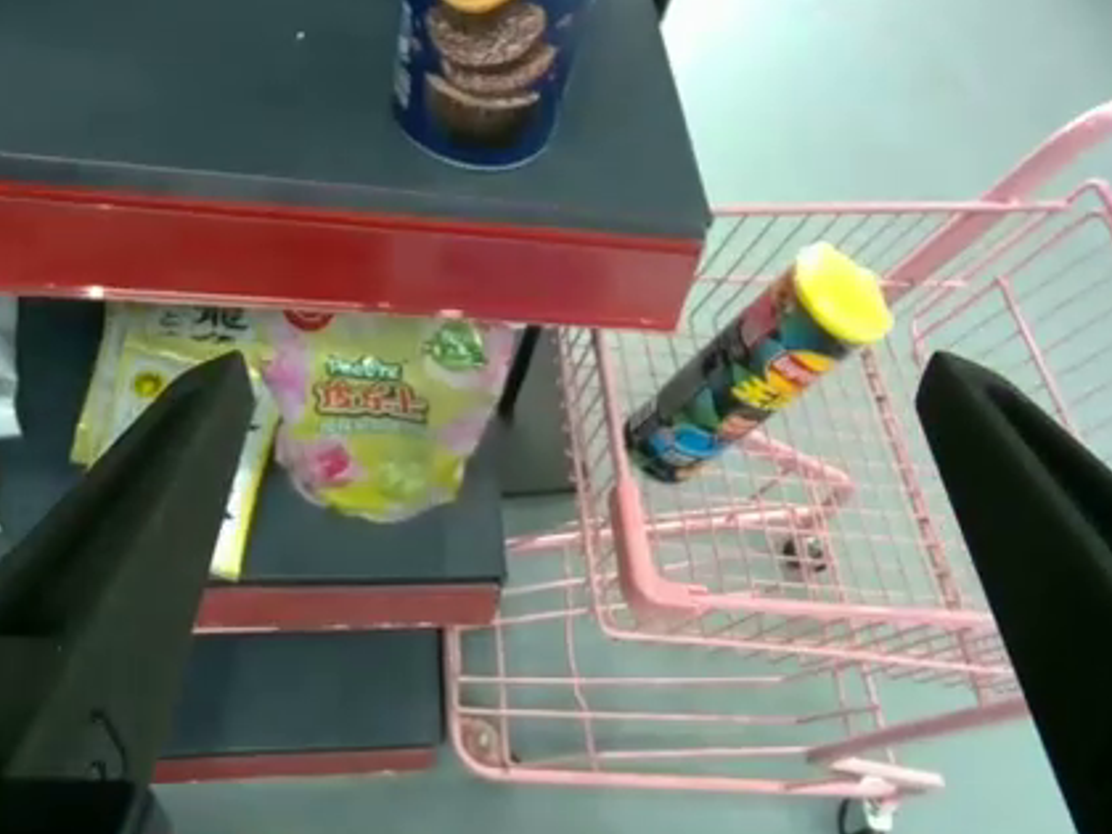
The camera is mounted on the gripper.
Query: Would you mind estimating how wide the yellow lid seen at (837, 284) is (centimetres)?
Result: I'd estimate 6.9 centimetres.
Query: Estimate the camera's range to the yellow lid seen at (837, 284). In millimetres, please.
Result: Roughly 523 millimetres.
